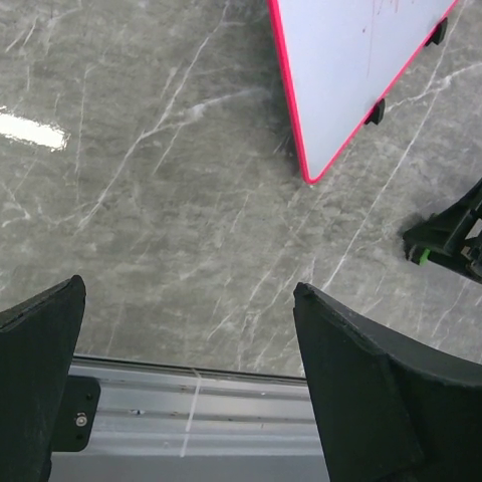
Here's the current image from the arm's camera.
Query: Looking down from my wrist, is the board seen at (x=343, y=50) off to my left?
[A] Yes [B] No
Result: [B]
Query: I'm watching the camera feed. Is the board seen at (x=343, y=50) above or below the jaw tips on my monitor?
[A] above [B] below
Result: [A]
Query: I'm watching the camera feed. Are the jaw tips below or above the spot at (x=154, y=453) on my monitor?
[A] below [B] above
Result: [B]
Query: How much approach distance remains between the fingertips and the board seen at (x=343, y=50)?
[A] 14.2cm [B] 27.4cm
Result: [B]
